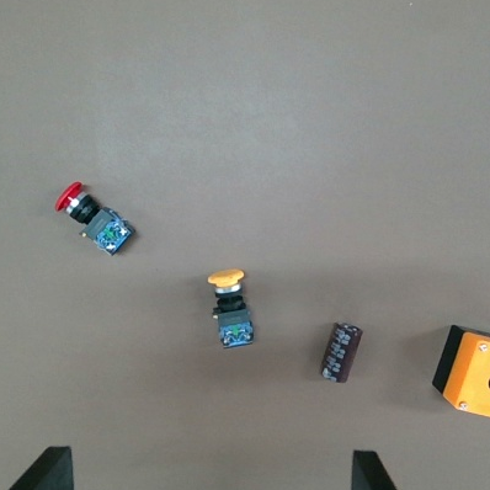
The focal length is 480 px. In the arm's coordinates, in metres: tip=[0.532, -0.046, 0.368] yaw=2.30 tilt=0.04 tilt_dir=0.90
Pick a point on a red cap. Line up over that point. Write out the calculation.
Red cap: pixel (76, 187)
Where the gripper would land: (232, 293)
Error right in the image ≈ -0.155 m
Error up in the image ≈ 0.112 m
Image right, in the arm's axes = (cos(yaw), sin(yaw)) = (cos(2.30), sin(2.30)) = (-0.666, 0.746)
Image up, in the arm's axes = (-sin(yaw), cos(yaw)) = (-0.746, -0.666)
Move = error right × image right + error up × image up = -0.155 × (-0.666, 0.746) + 0.112 × (-0.746, -0.666) = (0.020, -0.190) m
New position = tip + move = (0.532, -0.046) + (0.020, -0.190) = (0.552, -0.236) m
Length of the move = √(0.020² + (-0.190)²) = 0.191 m
Lined up to begin with (within 0.02 m)? 0.191 ≥ 0.02, so no
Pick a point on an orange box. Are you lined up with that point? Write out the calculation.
Orange box: pixel (486, 372)
Where the gripper would land: (232, 293)
Error right in the image ≈ 0.261 m
Error up in the image ≈ -0.082 m
Image right, in the arm's axes = (cos(yaw), sin(yaw)) = (cos(2.30), sin(2.30)) = (-0.666, 0.746)
Image up, in the arm's axes = (-sin(yaw), cos(yaw)) = (-0.746, -0.666)
Move = error right × image right + error up × image up = 0.261 × (-0.666, 0.746) + (-0.082) × (-0.746, -0.666) = (-0.113, 0.249) m
New position = tip + move = (0.532, -0.046) + (-0.113, 0.249) = (0.419, 0.203) m
Length of the move = √((-0.113)² + 0.249²) = 0.273 m
Lined up (within 0.02 m)? 0.273 ≥ 0.02, so no
